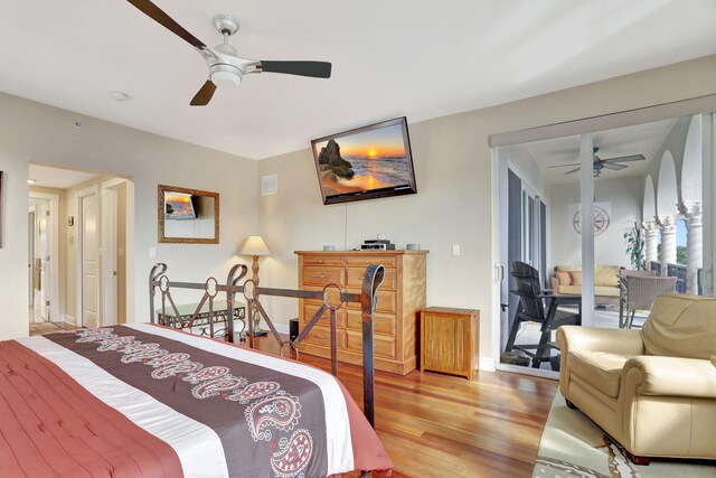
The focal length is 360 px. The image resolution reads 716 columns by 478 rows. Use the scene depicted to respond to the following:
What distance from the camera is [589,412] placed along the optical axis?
7.27 feet

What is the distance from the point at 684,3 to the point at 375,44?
1.76 meters

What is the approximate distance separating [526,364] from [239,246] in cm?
380

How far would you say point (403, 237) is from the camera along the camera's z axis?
3879 mm

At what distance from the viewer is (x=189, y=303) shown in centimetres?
432

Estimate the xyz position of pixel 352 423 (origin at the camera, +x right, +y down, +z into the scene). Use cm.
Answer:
(-2, 66, 128)

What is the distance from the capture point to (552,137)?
10.3 feet

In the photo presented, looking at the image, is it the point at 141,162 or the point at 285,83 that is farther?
the point at 141,162

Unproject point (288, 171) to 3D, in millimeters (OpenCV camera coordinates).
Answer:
(-964, -925, 4918)

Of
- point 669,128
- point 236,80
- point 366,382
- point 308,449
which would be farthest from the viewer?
point 669,128

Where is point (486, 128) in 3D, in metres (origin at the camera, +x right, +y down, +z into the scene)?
(1.23, -1.06, 3.43)

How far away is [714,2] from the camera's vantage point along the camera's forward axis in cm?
202

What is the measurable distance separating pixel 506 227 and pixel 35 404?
3463 mm

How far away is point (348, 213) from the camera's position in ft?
14.2

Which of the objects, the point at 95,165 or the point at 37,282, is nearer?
the point at 95,165

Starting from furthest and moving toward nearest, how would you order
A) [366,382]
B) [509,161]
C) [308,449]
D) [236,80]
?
1. [509,161]
2. [236,80]
3. [366,382]
4. [308,449]

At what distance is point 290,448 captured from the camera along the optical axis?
1057 millimetres

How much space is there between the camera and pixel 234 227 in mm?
4957

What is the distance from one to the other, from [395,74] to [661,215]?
2.40 m

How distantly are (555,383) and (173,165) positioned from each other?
4.59 m

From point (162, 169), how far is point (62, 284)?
325 centimetres

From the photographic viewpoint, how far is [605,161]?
120 inches

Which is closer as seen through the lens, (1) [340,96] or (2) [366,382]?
(2) [366,382]
